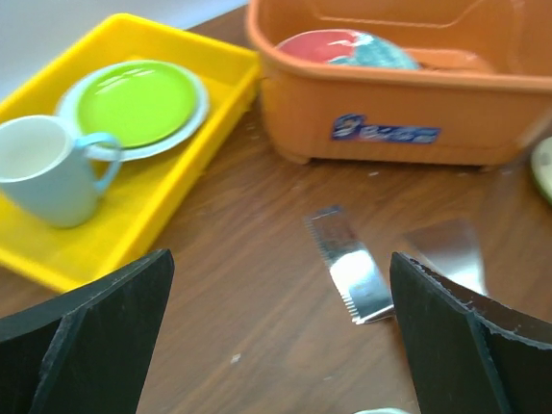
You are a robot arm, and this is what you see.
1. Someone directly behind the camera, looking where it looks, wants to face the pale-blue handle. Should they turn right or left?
left
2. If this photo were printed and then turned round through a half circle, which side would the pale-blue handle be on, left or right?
right
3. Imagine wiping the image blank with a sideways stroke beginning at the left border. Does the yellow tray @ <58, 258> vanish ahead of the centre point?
yes
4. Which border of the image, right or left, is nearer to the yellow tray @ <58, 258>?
left
